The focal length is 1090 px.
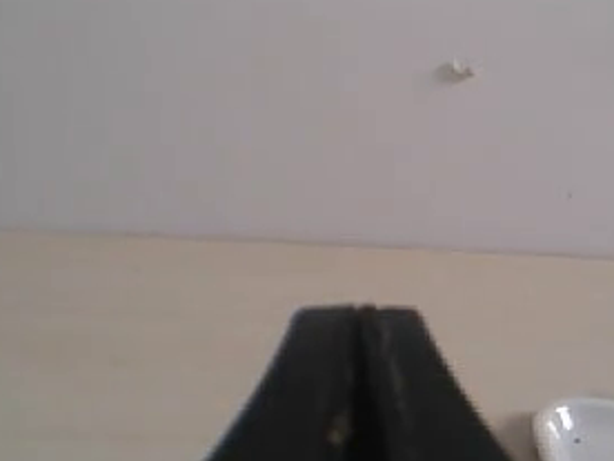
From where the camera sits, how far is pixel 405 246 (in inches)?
28.99

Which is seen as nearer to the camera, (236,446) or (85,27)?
(236,446)

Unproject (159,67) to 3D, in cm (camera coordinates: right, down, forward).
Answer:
(-9.2, -10.1, 67.6)

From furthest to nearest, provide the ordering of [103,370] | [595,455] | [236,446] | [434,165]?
[434,165] → [103,370] → [595,455] → [236,446]

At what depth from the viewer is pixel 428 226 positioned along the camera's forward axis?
0.73m

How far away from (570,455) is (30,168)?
372 millimetres

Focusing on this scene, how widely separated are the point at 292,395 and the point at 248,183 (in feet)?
2.02

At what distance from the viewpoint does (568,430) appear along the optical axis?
553mm

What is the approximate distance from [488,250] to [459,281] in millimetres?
49

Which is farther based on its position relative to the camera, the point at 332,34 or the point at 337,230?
the point at 337,230

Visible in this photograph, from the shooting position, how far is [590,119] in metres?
0.70

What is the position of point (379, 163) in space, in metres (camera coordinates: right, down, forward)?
(0.047, -0.043, 0.710)

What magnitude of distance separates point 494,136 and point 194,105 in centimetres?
19.5

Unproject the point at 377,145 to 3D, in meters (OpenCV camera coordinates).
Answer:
(0.045, -0.054, 0.705)

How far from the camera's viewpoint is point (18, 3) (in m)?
0.65

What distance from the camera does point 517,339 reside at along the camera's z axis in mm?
639

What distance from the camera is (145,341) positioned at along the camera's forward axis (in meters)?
0.61

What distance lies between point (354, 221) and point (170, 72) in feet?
0.51

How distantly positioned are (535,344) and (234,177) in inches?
8.50

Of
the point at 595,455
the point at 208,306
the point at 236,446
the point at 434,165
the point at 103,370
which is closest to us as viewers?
the point at 236,446

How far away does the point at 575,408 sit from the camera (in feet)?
1.84

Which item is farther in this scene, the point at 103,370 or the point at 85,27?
the point at 85,27

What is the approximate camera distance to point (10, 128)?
0.69 metres
